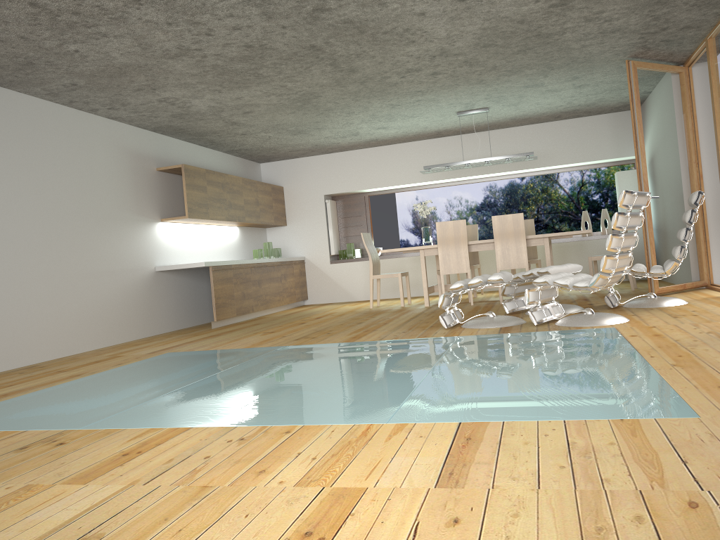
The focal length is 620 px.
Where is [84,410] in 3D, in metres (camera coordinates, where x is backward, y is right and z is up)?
(-3.22, -1.43, -0.83)

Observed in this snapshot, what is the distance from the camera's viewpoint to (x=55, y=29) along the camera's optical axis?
4.35 meters

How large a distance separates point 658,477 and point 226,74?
502 cm

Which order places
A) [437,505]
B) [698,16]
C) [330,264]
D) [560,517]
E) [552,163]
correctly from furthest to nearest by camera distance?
[330,264]
[552,163]
[698,16]
[437,505]
[560,517]

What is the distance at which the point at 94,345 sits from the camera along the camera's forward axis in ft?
20.6

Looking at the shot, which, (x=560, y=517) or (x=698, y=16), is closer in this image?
(x=560, y=517)

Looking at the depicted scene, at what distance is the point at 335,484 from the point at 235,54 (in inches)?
166

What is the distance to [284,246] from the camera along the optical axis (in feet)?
34.4

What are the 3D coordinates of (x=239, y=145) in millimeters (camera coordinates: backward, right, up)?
(-8943, -1730, 1512)

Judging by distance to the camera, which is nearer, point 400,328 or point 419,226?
point 400,328

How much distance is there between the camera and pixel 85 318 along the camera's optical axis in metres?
6.19

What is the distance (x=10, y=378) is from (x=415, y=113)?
17.7 ft

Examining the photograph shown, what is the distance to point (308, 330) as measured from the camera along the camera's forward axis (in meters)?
6.19

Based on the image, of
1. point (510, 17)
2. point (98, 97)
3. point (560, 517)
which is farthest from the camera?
point (98, 97)

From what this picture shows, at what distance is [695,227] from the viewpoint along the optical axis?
22.0 ft

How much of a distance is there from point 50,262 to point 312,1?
3494mm

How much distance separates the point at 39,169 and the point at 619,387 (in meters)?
5.32

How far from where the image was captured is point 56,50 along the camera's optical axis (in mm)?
4736

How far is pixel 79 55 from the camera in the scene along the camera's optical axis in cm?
488

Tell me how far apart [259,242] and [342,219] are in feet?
4.75

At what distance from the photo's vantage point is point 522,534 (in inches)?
54.5

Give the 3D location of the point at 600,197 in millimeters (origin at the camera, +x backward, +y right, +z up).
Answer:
(-9523, 3680, 816)

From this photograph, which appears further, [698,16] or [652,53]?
[652,53]
